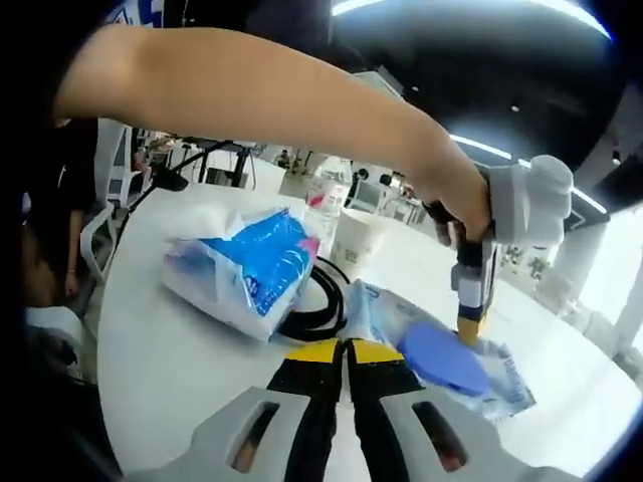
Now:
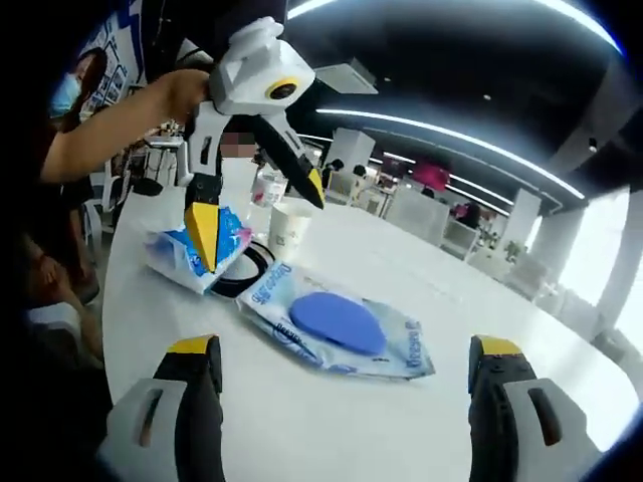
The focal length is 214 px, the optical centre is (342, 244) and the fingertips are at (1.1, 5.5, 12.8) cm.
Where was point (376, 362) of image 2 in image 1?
[487, 402]
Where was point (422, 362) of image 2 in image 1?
[524, 395]
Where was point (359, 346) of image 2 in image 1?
[471, 388]
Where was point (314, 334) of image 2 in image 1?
[434, 379]
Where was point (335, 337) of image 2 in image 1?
[452, 381]
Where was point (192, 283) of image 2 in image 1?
[249, 324]
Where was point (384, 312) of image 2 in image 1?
[480, 346]
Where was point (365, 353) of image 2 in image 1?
[476, 395]
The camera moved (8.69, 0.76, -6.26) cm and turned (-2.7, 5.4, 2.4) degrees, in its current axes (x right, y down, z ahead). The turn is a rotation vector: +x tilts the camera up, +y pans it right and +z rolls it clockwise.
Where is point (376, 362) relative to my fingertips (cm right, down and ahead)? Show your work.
Same point in image 1: (487, 402)
Lens distortion: too large to triangulate
Depth by eye: about 19.6 cm
Right of the camera: about 3.5 cm
Down from the camera: about 12.2 cm
From the fingertips = (right, down, depth) - fingertips = (3.5, 12.2, 19.6) - (1.1, 5.5, 12.8) = (2.4, 6.7, 6.8) cm
Is that point where the fingertips would close? no
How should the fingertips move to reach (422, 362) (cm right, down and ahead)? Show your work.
Same point in image 1: (524, 395)
Lens distortion: too large to triangulate
Depth by eye: about 19.2 cm
Right of the camera: about 8.6 cm
Down from the camera: about 12.7 cm
From the fingertips = (right, down, depth) - fingertips = (8.6, 12.7, 19.2) - (1.1, 5.5, 12.8) = (7.5, 7.2, 6.4) cm
Is that point where the fingertips would close? no
